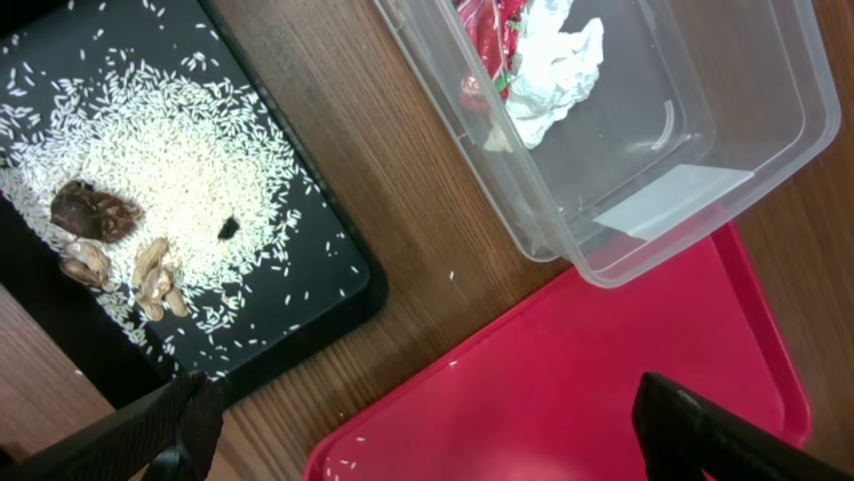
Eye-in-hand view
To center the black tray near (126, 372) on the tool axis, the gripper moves 21 centimeters left and 14 centimeters down.
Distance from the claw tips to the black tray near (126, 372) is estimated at 29 centimeters.
